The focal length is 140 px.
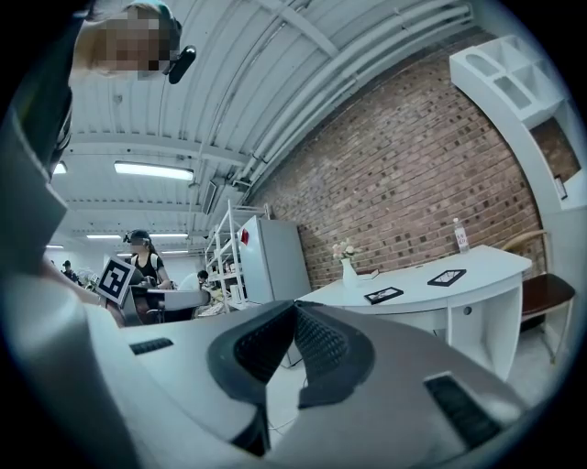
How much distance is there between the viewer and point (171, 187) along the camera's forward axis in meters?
2.330

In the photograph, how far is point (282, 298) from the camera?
1.213m

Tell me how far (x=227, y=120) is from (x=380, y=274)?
2.517 metres

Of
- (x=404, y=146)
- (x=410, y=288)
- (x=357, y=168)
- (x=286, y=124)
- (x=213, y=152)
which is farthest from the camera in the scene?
(x=213, y=152)

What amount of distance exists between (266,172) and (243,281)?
6.120ft

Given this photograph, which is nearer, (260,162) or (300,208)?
(300,208)

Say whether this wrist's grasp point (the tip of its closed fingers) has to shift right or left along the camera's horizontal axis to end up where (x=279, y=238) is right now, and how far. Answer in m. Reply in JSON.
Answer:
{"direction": "left", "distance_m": 0.132}

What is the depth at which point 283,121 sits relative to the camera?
137.4 cm

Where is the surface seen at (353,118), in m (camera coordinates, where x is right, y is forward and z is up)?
(0.646, 1.155, 1.162)

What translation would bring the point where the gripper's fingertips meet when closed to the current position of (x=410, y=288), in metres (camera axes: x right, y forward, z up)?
(0.554, 0.386, -0.224)

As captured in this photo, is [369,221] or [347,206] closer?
[369,221]

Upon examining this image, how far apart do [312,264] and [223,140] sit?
7.329 feet

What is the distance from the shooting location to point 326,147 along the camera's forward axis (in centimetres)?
143.8

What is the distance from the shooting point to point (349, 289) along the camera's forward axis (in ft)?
2.724

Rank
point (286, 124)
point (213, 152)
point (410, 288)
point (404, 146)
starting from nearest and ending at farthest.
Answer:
point (410, 288)
point (404, 146)
point (286, 124)
point (213, 152)

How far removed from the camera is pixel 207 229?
453.0cm

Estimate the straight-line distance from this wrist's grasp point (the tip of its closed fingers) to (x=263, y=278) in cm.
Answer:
122.0

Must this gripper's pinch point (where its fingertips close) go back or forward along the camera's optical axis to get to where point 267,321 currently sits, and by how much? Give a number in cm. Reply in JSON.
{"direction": "back", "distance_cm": 3.8}

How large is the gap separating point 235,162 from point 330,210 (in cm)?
178.1

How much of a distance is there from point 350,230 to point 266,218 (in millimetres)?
1360

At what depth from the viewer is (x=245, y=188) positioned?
2576mm

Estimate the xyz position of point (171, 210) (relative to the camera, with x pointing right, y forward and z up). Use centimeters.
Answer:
(-301.5, 279.1, 45.6)

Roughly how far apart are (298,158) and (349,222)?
3.782 feet

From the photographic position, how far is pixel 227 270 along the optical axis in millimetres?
2132

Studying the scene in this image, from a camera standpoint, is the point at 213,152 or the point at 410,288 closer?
the point at 410,288

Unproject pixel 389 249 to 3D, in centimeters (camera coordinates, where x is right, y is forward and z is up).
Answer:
(78.1, 96.9, -17.1)

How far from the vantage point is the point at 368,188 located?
110.7cm
